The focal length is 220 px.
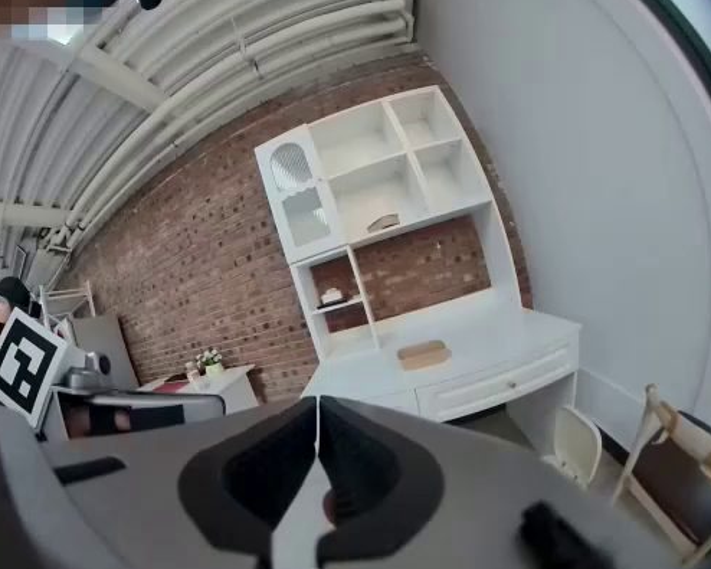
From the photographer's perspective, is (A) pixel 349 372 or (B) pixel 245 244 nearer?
(A) pixel 349 372

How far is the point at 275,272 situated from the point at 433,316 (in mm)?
982

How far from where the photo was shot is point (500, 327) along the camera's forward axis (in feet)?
2.702

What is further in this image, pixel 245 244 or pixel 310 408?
pixel 245 244

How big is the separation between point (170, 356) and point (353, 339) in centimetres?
162.1

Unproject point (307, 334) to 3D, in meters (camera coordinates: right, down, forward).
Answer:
(-0.302, 0.323, 1.331)

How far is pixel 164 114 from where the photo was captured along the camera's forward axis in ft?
2.966

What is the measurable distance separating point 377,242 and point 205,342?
1449mm

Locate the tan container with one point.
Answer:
[425,353]

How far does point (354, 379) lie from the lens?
2.538 ft

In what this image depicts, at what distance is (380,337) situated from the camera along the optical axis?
1145 mm

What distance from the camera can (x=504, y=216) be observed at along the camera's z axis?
47.98 inches

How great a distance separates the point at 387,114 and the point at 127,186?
7.219 ft

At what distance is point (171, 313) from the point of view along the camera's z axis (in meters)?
1.379

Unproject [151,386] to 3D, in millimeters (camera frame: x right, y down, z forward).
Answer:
(-1740, 908, 1273)

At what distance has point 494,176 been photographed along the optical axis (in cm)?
120.5

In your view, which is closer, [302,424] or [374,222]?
[302,424]

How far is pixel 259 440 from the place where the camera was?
0.057 metres
